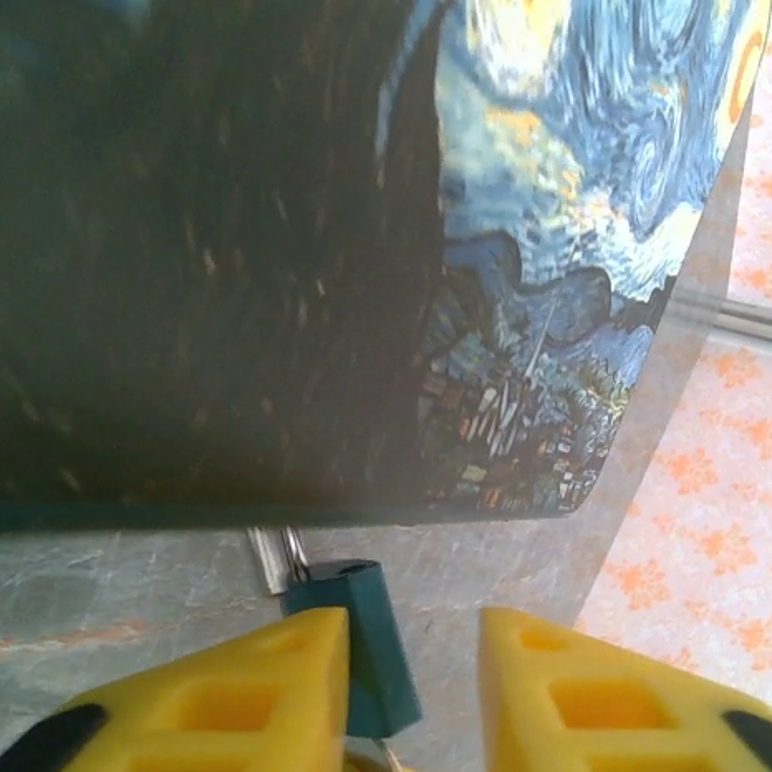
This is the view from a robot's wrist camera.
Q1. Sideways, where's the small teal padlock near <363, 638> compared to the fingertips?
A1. 0.007m left.

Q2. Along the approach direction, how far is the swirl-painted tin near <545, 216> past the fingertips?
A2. 0.021m.

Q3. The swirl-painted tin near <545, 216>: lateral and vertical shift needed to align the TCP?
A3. 0.018m right; 0.056m up.

